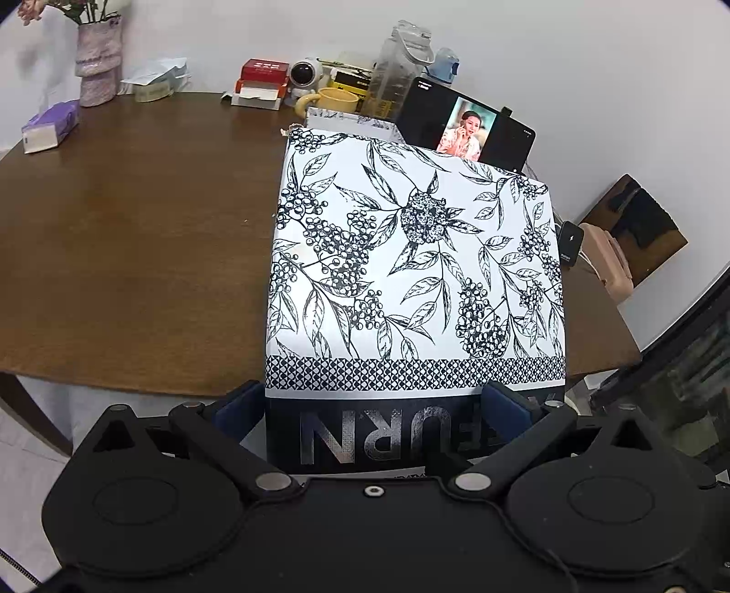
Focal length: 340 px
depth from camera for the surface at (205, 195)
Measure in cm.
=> ~42.5 centimeters.
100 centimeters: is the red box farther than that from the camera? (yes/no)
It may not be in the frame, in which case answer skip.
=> No.
